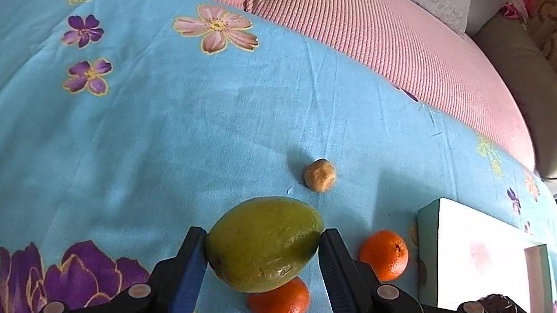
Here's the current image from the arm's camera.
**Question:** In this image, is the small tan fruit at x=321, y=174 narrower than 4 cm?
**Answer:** Yes.

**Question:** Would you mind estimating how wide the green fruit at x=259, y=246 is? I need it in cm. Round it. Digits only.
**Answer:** 4

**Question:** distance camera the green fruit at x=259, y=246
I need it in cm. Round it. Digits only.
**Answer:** 10

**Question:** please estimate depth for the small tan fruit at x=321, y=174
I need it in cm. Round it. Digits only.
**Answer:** 22

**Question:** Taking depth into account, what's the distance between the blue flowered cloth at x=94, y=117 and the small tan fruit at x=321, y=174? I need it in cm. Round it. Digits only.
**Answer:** 17

